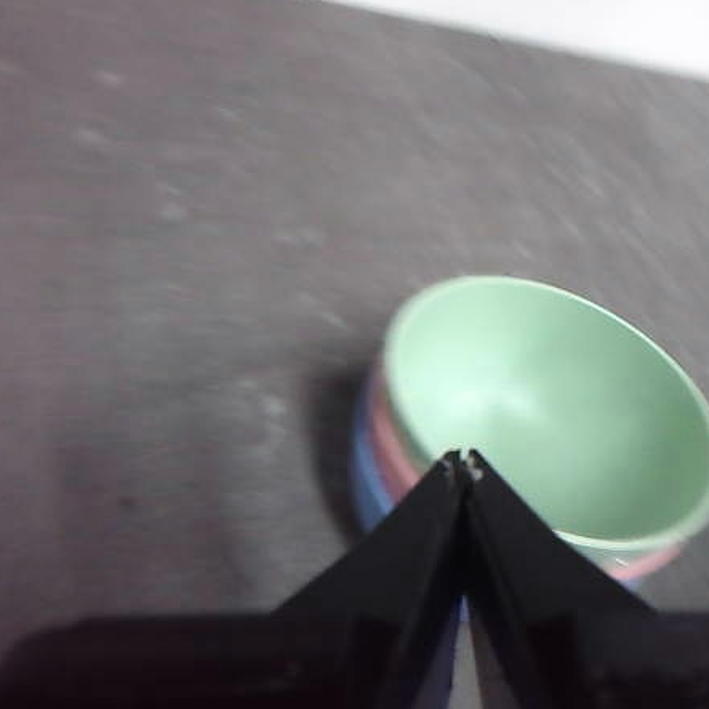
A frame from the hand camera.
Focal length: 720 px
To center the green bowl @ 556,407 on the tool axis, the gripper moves 2 inches to the right and 4 inches down.
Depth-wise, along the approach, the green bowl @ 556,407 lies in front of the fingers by 9 inches.
